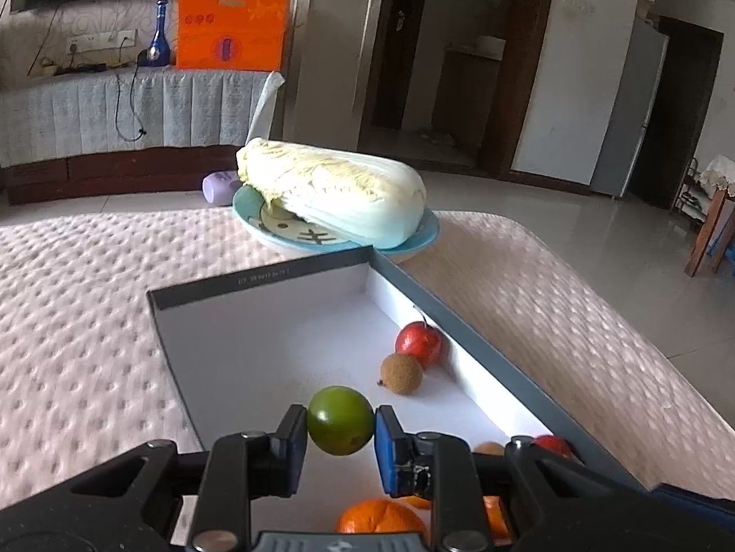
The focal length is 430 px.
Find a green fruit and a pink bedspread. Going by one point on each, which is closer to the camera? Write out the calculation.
Green fruit: pixel (341, 415), depth ≈ 14.6 cm
Pink bedspread: pixel (29, 368), depth ≈ 22.9 cm
Compare the depths: 14.6 < 22.9
Closer to the camera: green fruit
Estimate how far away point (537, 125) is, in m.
2.278
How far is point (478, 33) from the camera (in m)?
2.845
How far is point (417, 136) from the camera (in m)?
3.038
